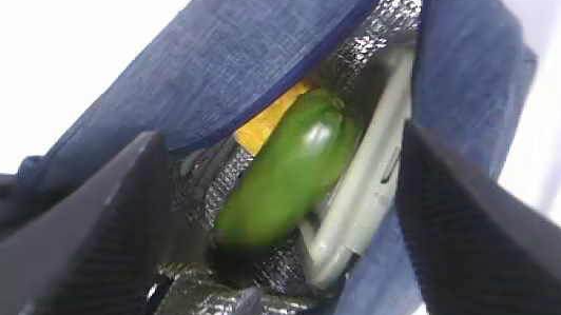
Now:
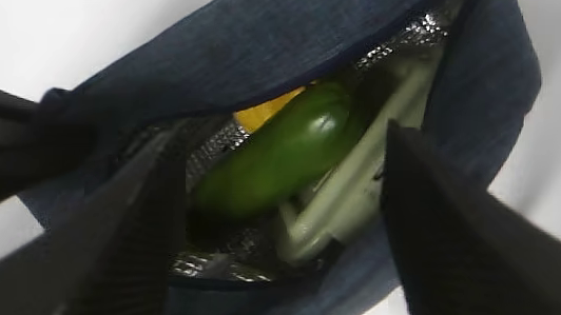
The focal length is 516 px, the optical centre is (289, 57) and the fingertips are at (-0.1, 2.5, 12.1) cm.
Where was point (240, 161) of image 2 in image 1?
[249, 187]
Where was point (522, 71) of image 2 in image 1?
[496, 41]
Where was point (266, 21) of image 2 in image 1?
[218, 41]
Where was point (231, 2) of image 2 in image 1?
[177, 29]
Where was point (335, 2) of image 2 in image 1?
[286, 5]
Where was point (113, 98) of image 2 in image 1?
[88, 153]
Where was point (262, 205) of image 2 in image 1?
[277, 229]
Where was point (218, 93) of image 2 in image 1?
[193, 125]
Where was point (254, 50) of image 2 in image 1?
[215, 73]
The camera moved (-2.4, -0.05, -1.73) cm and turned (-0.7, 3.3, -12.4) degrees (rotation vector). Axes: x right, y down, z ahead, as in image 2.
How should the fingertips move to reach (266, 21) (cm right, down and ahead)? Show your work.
Match in image 1: (218, 41)
Lens distortion: small
Without the rotation = (218, 41) rotated by (0.7, -3.3, 12.4) degrees = (193, 16)
Disparity in x = 193 - 266 = -73 px
Pixels from centre = 193 - 289 = -96 px
Depth = (focal length * move right - pixels from centre * move ahead) / disparity = (516 * (-2.4) - (-96) * (-1.73)) / (-73) = (-1238.4 - 166.08) / (-73) = -1404.48 / (-73) = 19.2 cm
Right of the camera = (x - centre x) * depth / focal length = (266 - 289) * 19.2 / 516 = -0.9 cm
Down from the camera = (y - centre y) * depth / focal length = (21 - 57) * 19.2 / 516 = -1.3 cm
Offset = (right, down, depth) - fingertips = (-0.9, -1.3, 19.2) - (-0.1, 2.5, 12.1) = (-0.8, -3.8, 7.1) cm
Between the fingers? no
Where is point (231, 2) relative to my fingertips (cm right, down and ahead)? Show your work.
Match in image 1: (177, 29)
Lens distortion: small
Without the rotation = (177, 29) rotated by (0.7, -3.3, 12.4) degrees = (155, -5)
Disparity in x = 155 - 231 = -76 px
Pixels from centre = 155 - 289 = -134 px
Depth = (focal length * move right - pixels from centre * move ahead) / disparity = (516 * (-2.4) - (-134) * (-1.73)) / (-76) = (-1238.4 - 231.82) / (-76) = -1470.22 / (-76) = 19.3 cm
Right of the camera = (x - centre x) * depth / focal length = (231 - 289) * 19.3 / 516 = -2.2 cm
Down from the camera = (y - centre y) * depth / focal length = (2 - 57) * 19.3 / 516 = -2.1 cm
Offset = (right, down, depth) - fingertips = (-2.2, -2.1, 19.3) - (-0.1, 2.5, 12.1) = (-2.1, -4.6, 7.2) cm
Between the fingers? no
